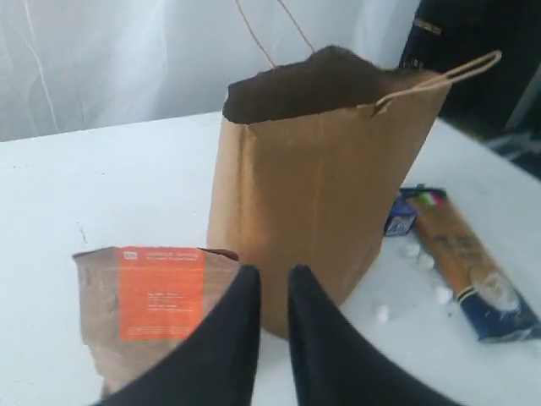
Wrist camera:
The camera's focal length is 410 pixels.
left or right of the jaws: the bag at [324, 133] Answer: Right.
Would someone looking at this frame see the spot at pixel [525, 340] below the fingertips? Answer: Yes.
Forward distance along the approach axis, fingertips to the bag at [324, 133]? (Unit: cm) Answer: Approximately 22.7 centimetres.
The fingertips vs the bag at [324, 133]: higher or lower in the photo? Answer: Lower.
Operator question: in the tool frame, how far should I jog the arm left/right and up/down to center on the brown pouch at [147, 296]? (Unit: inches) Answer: 3.8 inches left, 5.0 inches down.
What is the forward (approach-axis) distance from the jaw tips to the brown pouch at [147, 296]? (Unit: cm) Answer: Approximately 17.6 centimetres.
